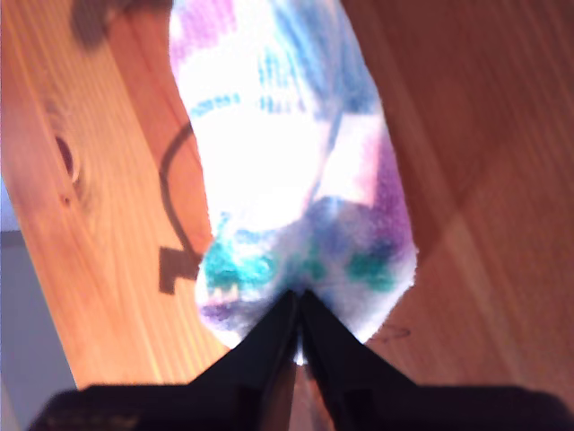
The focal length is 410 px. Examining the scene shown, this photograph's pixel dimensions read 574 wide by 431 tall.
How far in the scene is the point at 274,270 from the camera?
116mm

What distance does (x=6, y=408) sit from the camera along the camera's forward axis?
0.22 metres

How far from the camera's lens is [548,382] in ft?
0.37

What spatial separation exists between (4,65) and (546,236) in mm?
224

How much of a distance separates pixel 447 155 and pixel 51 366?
0.20 meters

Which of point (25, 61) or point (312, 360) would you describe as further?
point (25, 61)

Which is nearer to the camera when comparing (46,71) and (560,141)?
(560,141)

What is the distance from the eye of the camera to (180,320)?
0.16m

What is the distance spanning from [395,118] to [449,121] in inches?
0.60

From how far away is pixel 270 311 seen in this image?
0.11m

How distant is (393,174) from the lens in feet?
0.38

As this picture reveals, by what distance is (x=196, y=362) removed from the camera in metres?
0.16

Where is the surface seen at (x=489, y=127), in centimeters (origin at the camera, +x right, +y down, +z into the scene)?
(5.3, -2.4, 11.1)

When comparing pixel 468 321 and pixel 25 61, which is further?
pixel 25 61

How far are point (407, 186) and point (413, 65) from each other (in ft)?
0.11

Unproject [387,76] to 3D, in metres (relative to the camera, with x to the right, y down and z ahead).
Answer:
(0.028, -0.041, 0.120)

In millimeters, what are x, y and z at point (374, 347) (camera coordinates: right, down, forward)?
(26, 42, 130)

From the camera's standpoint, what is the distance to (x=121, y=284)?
0.560 feet

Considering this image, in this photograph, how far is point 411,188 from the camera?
0.12 m

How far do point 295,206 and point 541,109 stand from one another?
0.225 feet

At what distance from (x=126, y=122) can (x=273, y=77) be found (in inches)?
3.23

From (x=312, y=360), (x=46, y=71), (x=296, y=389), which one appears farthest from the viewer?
(x=46, y=71)

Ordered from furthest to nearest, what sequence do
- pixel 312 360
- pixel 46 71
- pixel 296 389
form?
pixel 46 71 → pixel 296 389 → pixel 312 360
